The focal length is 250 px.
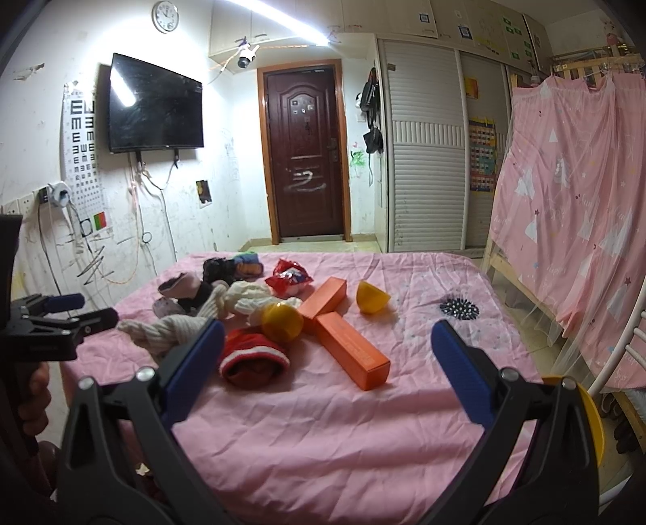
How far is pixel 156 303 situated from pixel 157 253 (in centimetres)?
127.1

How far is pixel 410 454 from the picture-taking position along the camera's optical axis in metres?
0.116

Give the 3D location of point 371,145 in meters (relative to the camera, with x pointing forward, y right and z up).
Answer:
(1.891, 0.364, 0.898)

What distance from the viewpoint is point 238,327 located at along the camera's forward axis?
0.267m

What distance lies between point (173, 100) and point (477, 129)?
243.3cm

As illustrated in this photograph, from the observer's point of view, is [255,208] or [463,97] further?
[255,208]

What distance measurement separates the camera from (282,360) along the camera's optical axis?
0.193 meters

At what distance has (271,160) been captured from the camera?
8.369 feet

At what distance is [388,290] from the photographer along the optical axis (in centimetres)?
32.7

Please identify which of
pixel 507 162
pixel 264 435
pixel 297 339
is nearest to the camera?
pixel 264 435

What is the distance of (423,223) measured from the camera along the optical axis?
6.770 feet

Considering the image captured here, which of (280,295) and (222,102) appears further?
(222,102)

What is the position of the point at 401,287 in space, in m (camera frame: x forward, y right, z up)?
(0.330, 0.102, -0.045)

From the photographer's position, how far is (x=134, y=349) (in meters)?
0.213

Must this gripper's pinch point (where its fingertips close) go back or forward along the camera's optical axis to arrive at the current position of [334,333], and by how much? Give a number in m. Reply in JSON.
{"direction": "forward", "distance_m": 0.093}

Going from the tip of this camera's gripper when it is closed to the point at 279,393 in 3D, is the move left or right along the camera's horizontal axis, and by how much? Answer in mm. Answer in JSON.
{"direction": "left", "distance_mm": 40}

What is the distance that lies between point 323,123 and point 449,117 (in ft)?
4.382

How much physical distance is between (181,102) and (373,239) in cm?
228.3

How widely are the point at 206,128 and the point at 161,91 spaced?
2.439ft

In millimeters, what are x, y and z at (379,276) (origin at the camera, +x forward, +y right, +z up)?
(365, 78, -32)

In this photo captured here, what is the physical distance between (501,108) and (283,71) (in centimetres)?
229.9

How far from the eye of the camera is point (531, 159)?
40.63 inches

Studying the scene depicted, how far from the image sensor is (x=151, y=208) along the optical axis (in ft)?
3.846

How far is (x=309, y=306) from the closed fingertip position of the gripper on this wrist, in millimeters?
142

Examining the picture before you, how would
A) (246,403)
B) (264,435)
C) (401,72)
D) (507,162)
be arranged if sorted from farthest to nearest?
(401,72) > (507,162) > (246,403) > (264,435)

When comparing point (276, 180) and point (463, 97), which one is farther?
point (276, 180)

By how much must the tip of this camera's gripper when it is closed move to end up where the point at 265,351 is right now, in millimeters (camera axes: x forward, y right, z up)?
(63, -52, -44)
